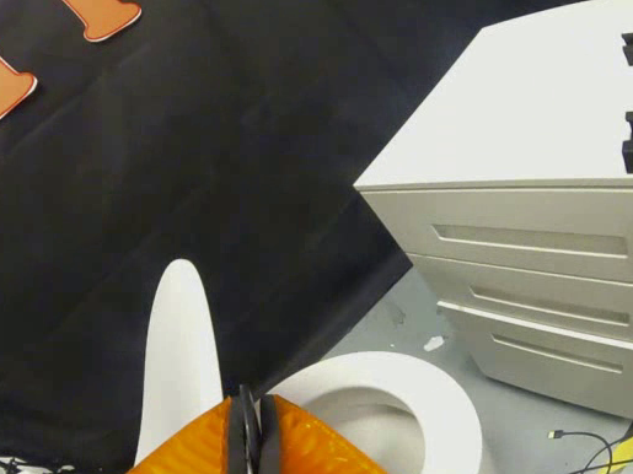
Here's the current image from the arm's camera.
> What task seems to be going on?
Unclear, nothing is visibly being held
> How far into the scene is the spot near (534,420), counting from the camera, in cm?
62.4 cm or so.
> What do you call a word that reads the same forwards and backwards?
A palindrome
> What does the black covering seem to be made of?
It seems to be made of fabric or a similar thin sheet.
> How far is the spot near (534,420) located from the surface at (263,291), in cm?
About 80.0 cm apart.
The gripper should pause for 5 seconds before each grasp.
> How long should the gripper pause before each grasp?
It should pause for 5 seconds.
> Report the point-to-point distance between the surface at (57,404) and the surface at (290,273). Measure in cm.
The distance is about 83.4 cm.
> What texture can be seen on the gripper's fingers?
They have a ribbed texture with rows of ridges.
